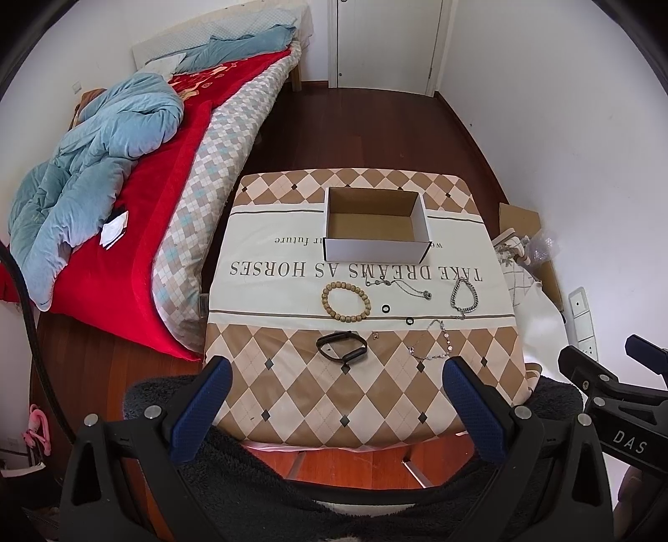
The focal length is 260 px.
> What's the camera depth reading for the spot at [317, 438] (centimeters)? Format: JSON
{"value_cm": 33.2}
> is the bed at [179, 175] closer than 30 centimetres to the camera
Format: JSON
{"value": false}
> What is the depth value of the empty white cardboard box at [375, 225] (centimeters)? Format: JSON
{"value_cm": 50.0}
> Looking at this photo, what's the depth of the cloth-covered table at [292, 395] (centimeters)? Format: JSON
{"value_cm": 36.0}
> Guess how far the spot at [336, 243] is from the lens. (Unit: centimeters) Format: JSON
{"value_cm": 41.2}
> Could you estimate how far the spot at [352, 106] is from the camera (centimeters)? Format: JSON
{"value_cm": 159.0}
